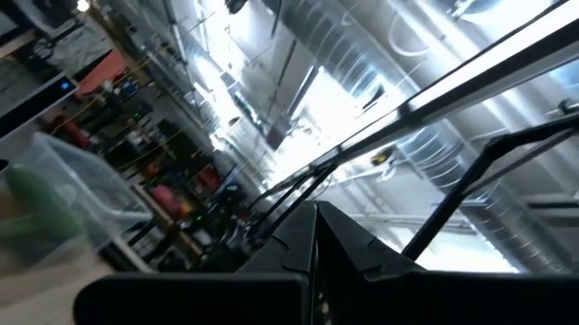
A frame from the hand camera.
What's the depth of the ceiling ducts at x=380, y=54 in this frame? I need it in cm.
256.1
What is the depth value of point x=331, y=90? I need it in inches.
143.0
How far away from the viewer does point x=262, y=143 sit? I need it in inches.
228.8
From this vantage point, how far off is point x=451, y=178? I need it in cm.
272.4
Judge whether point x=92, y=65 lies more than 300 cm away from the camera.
Yep.
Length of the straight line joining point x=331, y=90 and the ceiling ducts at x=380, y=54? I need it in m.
1.108
